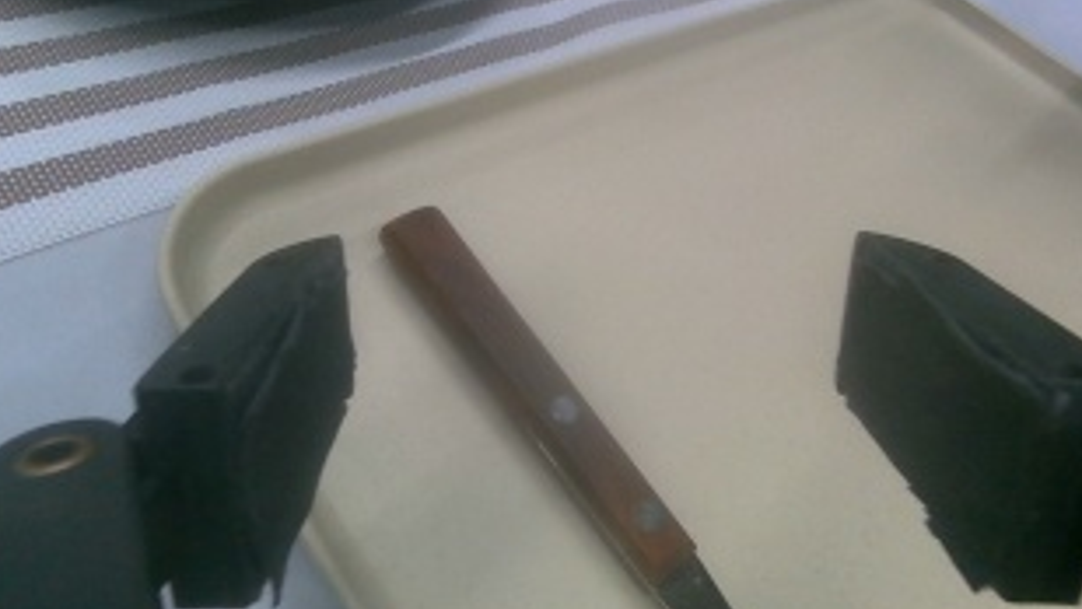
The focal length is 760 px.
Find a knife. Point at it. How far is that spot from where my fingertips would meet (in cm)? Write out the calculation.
Where the fingertips would meet: at (587, 289), depth ≈ 11.4 cm
Knife: at (523, 376), depth ≈ 16.5 cm
Forward = object depth - fingertip depth = 16.5 - 11.4 = 5.1 cm
Right of the fingertips ≈ -0.9 cm
Down from the fingertips ≈ 2.2 cm
Straight-line distance = sqrt(forward^2 + right^2 + down^2) = sqrt(5.1^2 + (-0.9)^2 + 2.2^2) = 5.6 cm
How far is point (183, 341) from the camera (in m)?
0.07
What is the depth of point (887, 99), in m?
0.30
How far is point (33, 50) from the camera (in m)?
0.20
